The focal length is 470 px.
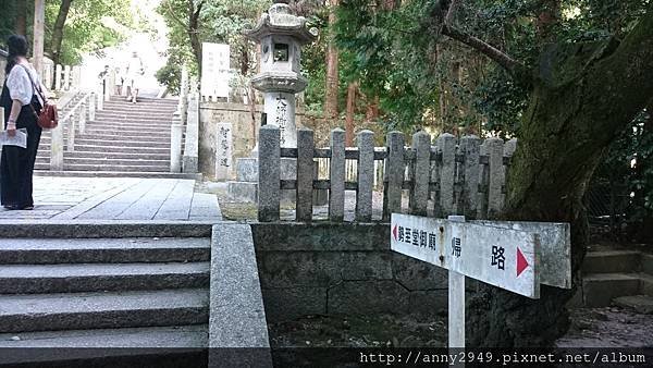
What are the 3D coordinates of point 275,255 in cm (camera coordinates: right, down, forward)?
(-52, 74, 488)

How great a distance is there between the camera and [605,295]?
5.89 m

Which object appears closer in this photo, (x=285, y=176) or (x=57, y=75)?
(x=285, y=176)

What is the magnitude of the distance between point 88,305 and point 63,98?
16116mm

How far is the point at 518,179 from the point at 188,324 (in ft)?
9.90

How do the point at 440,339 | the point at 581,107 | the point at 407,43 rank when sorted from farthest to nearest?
1. the point at 407,43
2. the point at 440,339
3. the point at 581,107

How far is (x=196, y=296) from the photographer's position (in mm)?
3760

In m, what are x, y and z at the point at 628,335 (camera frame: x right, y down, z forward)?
(3.13, 1.57, 4.90)

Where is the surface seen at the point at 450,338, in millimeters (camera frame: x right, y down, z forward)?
(636, 793, 2434)

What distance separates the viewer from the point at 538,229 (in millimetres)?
2342

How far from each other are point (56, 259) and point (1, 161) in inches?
75.2

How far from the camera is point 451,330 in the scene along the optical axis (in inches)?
95.3

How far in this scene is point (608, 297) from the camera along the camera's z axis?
19.3ft

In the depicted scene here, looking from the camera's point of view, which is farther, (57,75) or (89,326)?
(57,75)

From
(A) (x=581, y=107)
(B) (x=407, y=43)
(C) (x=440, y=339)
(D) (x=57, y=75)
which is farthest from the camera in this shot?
(D) (x=57, y=75)

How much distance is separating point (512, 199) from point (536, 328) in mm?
1120

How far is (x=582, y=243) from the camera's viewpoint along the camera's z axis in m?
4.32

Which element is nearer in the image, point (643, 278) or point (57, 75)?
point (643, 278)

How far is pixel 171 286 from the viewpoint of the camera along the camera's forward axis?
3.91m

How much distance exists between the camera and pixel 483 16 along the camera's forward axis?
6613mm

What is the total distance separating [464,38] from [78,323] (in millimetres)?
4144

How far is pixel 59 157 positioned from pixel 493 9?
10.6 metres

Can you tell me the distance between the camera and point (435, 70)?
733 cm
